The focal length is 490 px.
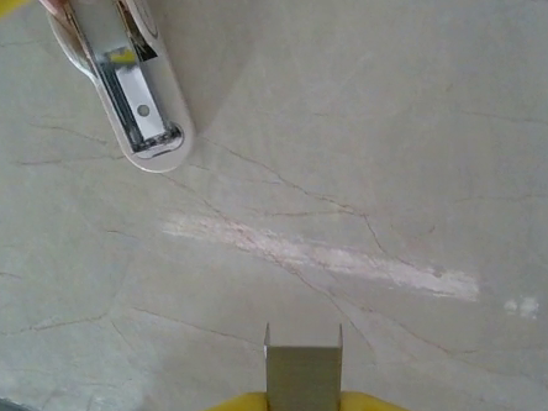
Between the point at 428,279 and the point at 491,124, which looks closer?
the point at 491,124

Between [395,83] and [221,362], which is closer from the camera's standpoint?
[395,83]

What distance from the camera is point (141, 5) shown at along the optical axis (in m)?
0.164

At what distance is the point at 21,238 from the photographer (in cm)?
24.1

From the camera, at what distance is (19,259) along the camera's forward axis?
247 mm

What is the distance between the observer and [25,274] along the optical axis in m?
0.249

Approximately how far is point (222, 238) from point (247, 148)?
0.131 ft

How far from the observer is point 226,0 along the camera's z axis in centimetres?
16.6

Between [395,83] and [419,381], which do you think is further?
[419,381]

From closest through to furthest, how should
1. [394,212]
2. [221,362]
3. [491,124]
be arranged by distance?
[491,124], [394,212], [221,362]

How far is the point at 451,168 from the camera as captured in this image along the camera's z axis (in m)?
0.156

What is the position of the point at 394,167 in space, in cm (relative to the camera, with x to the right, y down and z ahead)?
(4.1, -1.3, 16.3)

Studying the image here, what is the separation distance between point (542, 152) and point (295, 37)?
8.6cm

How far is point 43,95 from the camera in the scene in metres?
0.207

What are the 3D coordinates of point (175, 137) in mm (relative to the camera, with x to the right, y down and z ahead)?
(-36, -25, 181)

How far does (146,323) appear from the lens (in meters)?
0.229

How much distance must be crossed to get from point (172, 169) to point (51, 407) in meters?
0.182

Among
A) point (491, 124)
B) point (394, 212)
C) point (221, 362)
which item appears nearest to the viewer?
point (491, 124)

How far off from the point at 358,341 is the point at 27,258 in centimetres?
16.8

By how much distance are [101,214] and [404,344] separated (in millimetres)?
140

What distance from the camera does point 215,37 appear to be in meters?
0.172

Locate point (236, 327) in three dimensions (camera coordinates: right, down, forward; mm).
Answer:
(-16, 54, 211)

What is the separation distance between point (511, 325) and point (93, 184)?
0.579 feet
